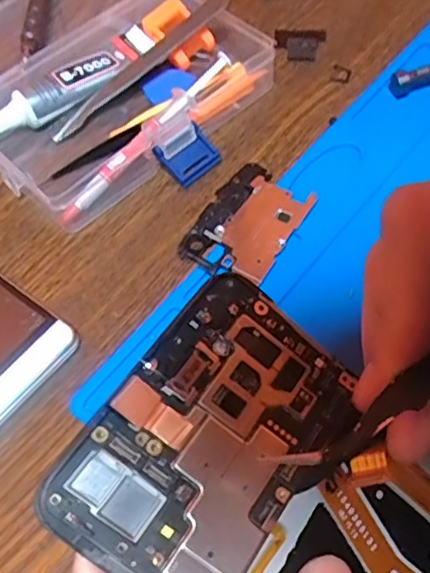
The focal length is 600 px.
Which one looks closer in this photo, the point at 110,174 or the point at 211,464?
the point at 211,464

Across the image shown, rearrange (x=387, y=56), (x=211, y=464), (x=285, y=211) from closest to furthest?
(x=211, y=464) < (x=285, y=211) < (x=387, y=56)

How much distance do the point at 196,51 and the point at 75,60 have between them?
66 mm

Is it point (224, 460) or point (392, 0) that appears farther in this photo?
point (392, 0)

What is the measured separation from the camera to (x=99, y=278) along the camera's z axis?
11.54 inches

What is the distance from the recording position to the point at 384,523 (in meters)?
0.141

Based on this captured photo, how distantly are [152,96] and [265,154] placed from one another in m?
0.072

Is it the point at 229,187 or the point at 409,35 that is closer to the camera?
the point at 229,187

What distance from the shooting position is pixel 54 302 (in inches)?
11.32

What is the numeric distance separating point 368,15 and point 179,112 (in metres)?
0.146

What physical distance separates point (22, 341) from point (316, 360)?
0.164 m

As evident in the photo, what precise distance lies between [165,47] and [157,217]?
0.351ft

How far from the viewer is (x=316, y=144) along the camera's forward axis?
0.323m

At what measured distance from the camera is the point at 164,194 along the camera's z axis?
12.45 inches

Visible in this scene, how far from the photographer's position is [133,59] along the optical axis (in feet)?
1.153

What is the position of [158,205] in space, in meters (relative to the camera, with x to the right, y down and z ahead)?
(-0.027, -0.039, 0.312)

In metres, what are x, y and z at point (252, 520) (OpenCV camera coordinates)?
(0.008, 0.050, 0.123)

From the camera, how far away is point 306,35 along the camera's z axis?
37.0 cm

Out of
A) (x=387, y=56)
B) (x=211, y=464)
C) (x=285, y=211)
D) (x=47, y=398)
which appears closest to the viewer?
(x=211, y=464)

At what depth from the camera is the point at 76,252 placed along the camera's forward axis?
0.303 metres

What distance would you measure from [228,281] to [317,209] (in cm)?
16.2

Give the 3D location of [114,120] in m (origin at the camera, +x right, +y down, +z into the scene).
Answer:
(-0.051, -0.086, 0.345)

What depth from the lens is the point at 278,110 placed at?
0.341 m
